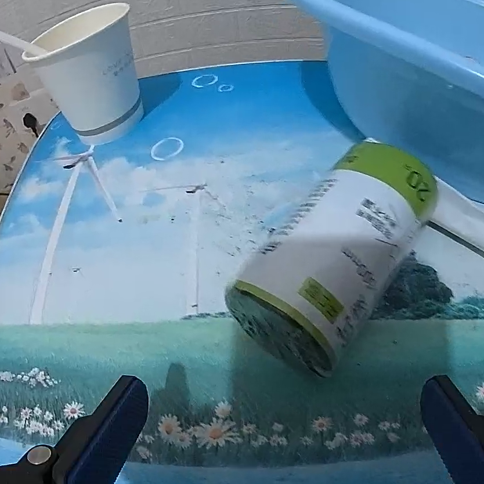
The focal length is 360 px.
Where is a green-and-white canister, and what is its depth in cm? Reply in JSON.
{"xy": [335, 257], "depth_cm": 11.1}
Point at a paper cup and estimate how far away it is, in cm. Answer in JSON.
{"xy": [91, 72], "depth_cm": 15.8}
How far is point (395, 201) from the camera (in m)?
0.125
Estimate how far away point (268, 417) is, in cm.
13.3
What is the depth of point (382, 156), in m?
0.136
